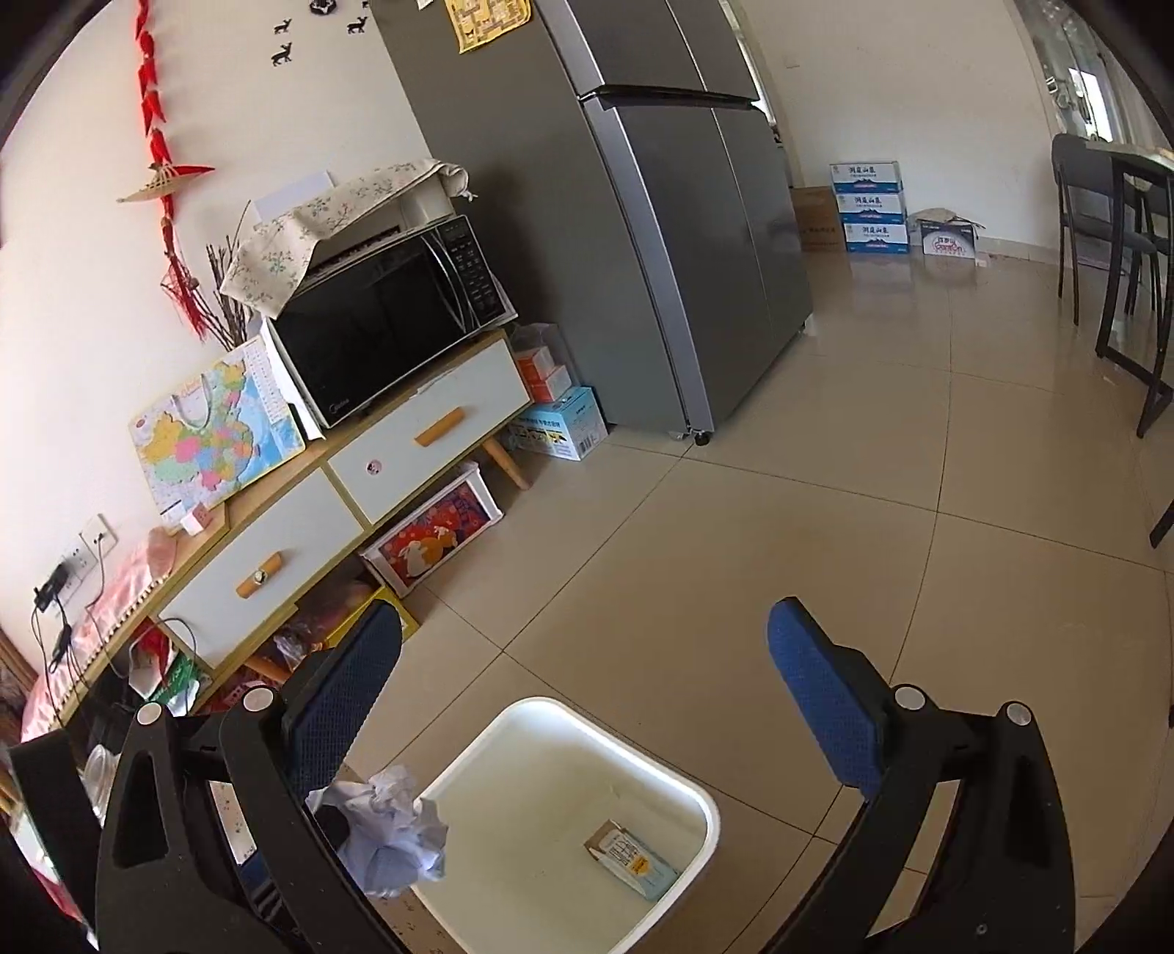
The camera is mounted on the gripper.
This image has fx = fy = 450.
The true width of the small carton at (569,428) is 16.4cm.
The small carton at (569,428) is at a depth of 115.2cm.
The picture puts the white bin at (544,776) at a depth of 39.7cm.
